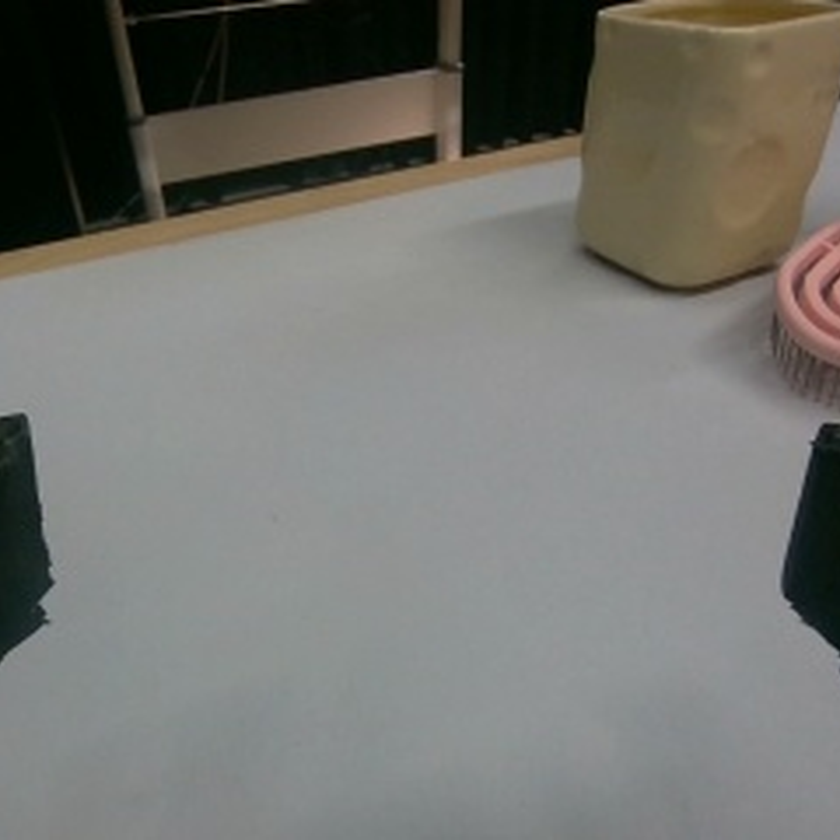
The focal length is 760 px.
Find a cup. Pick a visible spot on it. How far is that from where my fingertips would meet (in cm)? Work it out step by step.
Where the fingertips would meet: pixel (407, 471), depth ≈ 11.4 cm
Cup: pixel (715, 75), depth ≈ 29.1 cm
Ahead = object depth − fingertip depth = 29.1 − 11.4 = 17.7 cm
Right of the fingertips ≈ 13.4 cm
Down from the fingertips ≈ -14.1 cm
Straight-line distance = √(ahead² + right² + down²) = √(17.7² + 13.4² + (-14.1)²) = 26.3 cm
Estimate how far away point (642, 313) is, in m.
0.335
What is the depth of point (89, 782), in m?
0.174
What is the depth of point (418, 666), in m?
0.194
